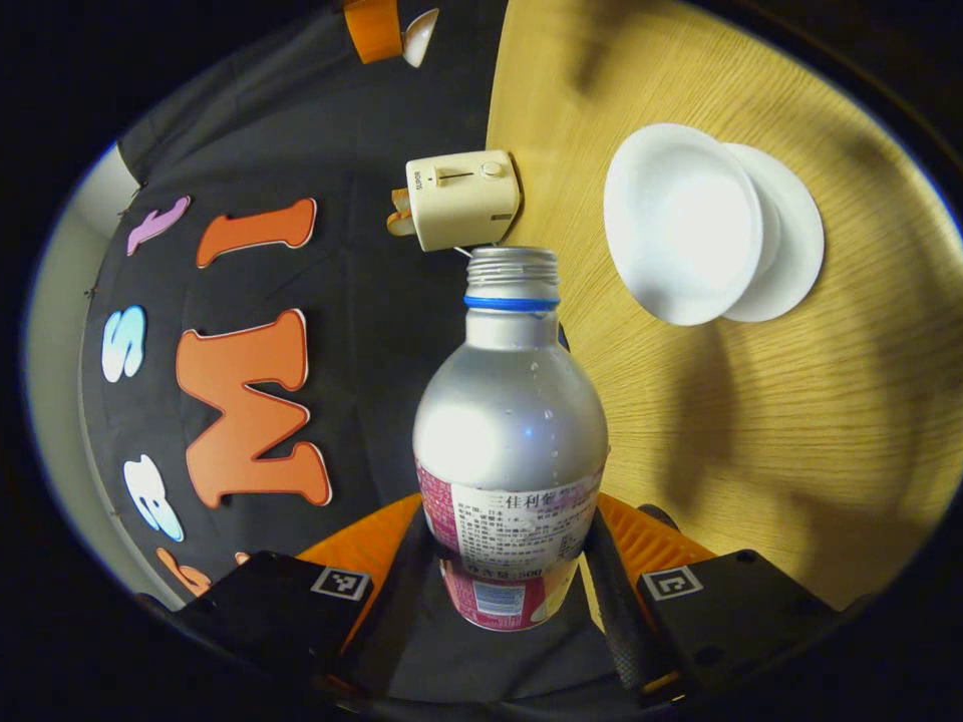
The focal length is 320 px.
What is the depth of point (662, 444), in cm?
19.4
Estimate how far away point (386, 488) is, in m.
0.559
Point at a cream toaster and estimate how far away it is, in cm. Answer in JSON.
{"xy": [462, 199], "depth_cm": 32.8}
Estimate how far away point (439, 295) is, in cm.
59.1
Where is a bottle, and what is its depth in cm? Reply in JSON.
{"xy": [510, 420], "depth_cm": 7.7}
